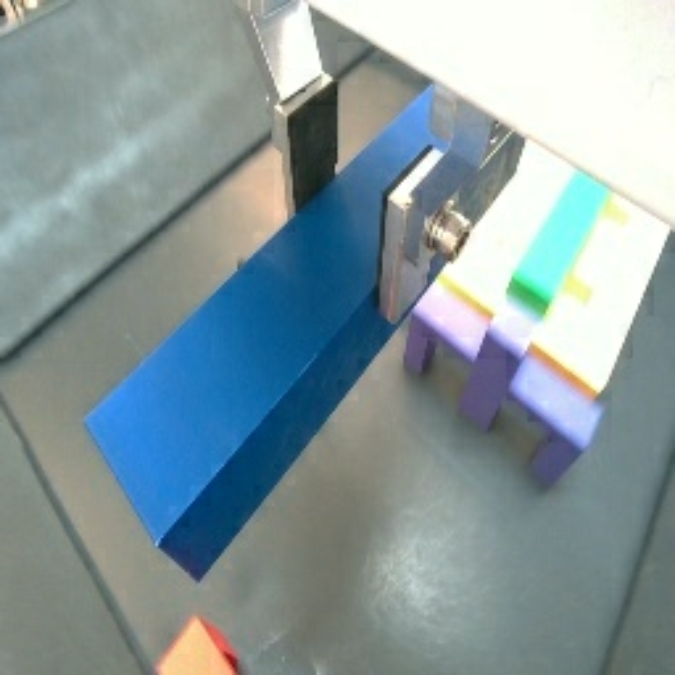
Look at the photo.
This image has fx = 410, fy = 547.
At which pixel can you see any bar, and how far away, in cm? x=278, y=373, 12 centimetres
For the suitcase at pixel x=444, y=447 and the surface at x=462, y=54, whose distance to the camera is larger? Not in this picture
